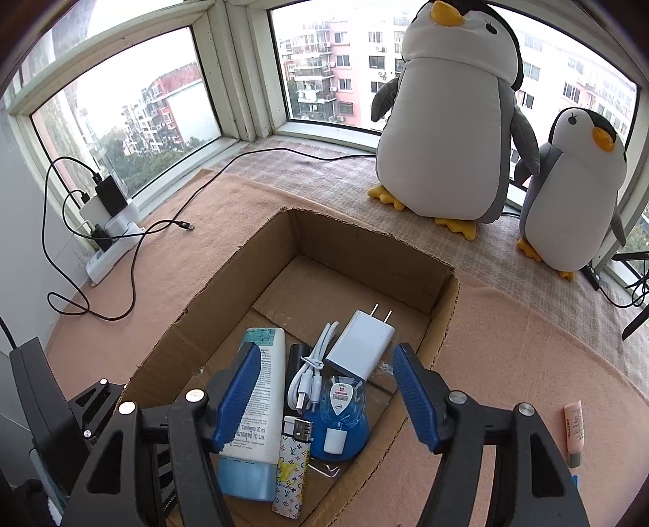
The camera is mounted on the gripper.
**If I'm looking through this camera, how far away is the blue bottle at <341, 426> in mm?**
146 mm.

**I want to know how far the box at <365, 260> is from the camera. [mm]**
219 mm.

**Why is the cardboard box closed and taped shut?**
It isn't closed; the cardboard box is open at the top with several items inside.

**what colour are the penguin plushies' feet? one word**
Yellow

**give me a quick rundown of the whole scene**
An open cardboard box sits on a pinkish cloth by a bay window, holding a charger, a white cable, a lighter and a couple of bottles. Two penguin plushies stand behind it against the windows, with a power strip and black cables on the left. Black gripper fingers with blue pads reach in from the bottom, and apartment buildings are visible outside.

